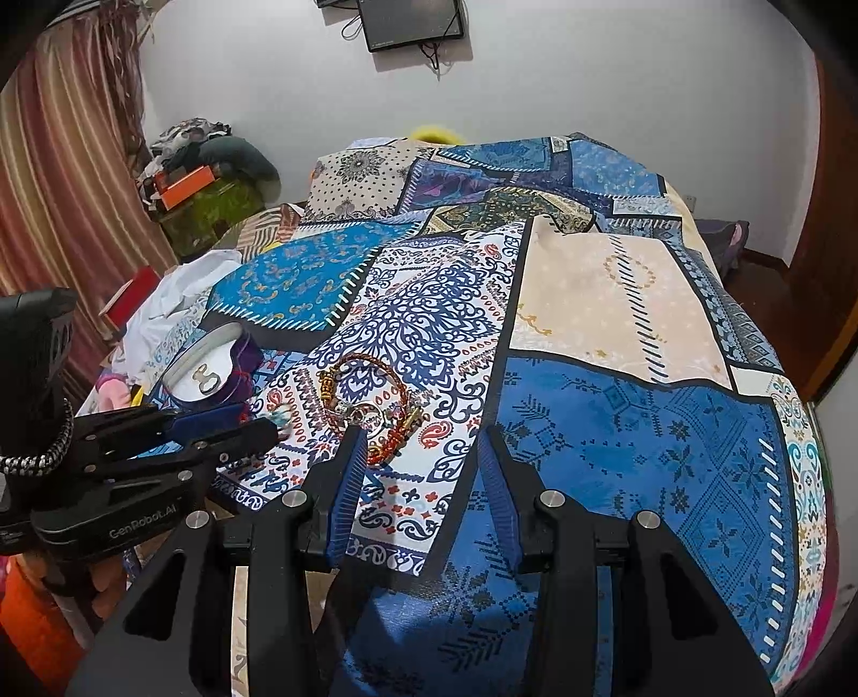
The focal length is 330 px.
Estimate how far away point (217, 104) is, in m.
1.188
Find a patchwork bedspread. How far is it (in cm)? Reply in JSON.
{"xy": [537, 286], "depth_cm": 23.9}
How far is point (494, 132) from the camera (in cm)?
117.6
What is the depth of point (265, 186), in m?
1.584
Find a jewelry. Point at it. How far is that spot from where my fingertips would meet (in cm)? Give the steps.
Where the fingertips would meet: at (420, 446), depth ≈ 12.9 cm
Jewelry: at (403, 417), depth ≈ 16.8 cm
Forward = object depth − fingertip depth = 16.8 − 12.9 = 3.9 cm
Right of the fingertips ≈ -0.8 cm
Down from the fingertips ≈ -0.4 cm
Total distance = √(forward² + right² + down²) = √(3.9² + (-0.8)² + (-0.4)²) = 4.0 cm
